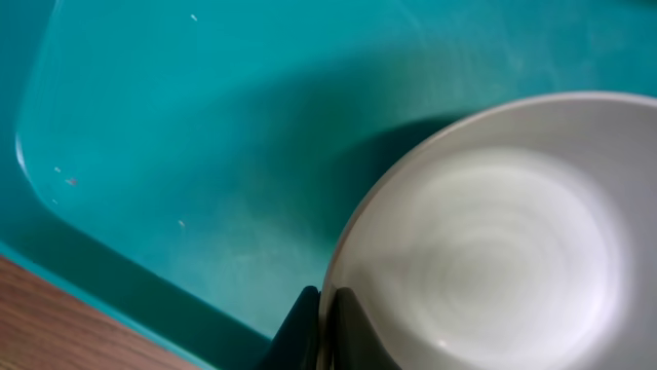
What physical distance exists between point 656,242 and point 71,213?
0.206 metres

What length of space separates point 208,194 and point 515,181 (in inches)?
4.22

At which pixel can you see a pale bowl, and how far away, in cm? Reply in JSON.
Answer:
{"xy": [482, 236], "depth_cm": 11.0}

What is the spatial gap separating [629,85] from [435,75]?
0.062 m

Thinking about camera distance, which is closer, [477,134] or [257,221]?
[477,134]

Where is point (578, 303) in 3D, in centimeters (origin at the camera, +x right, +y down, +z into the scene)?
(8.5, 4.0, 11.0)

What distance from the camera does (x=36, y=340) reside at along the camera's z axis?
0.491 feet

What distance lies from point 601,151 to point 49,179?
193 millimetres

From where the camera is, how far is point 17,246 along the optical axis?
0.123 metres

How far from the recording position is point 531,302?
0.366 ft

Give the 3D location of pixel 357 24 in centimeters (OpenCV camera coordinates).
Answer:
(1.1, -5.4, 11.2)

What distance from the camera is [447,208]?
0.108 m

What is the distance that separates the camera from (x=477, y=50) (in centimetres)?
11.0

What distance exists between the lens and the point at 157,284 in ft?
0.439

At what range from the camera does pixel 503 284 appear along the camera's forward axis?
4.39 inches

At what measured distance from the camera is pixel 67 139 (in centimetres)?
12.8

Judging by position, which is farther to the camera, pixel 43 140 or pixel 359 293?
pixel 43 140
